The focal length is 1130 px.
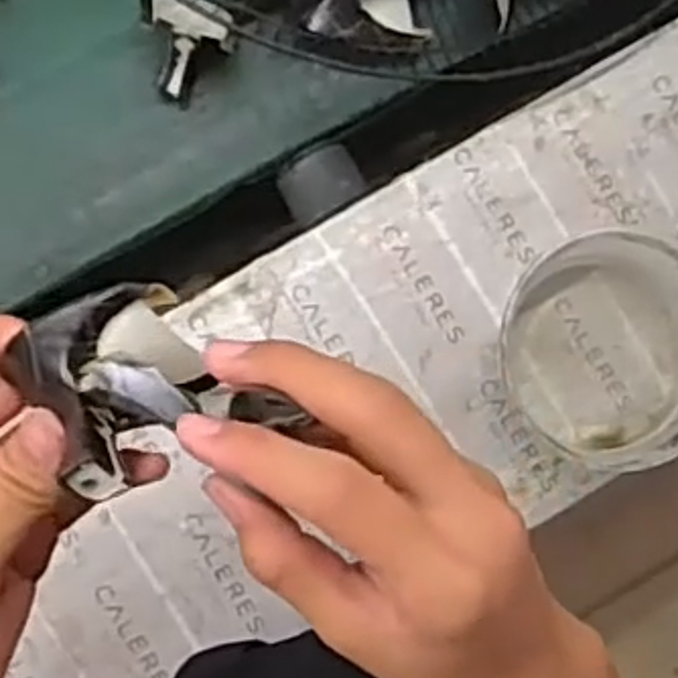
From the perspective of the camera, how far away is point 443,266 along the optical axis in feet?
1.989

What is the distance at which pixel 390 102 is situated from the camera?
2.101 ft

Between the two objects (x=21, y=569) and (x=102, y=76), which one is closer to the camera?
(x=21, y=569)

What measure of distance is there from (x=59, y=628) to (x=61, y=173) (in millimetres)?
234

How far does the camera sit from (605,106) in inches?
24.43

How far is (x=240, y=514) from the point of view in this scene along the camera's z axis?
0.320 m

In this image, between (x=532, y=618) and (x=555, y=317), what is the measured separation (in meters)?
0.276

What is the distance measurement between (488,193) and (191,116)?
0.160 metres

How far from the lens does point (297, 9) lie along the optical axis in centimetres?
62.1

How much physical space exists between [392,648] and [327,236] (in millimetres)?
317

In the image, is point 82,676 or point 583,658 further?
point 82,676

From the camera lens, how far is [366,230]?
609 mm

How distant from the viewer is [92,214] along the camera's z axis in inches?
24.27

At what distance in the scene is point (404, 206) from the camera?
0.611m

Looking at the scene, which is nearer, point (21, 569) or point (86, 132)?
point (21, 569)

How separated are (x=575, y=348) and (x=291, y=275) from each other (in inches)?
6.08

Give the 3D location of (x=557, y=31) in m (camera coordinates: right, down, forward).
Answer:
(0.121, -0.167, 0.638)

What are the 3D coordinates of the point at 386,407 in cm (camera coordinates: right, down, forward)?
(1.3, 1.9, 31.4)

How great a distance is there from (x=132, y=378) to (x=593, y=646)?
7.06 inches

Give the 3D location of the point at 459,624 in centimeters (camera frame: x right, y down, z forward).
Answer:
(3.3, 7.9, 30.4)

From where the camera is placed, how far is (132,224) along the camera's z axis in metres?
0.616
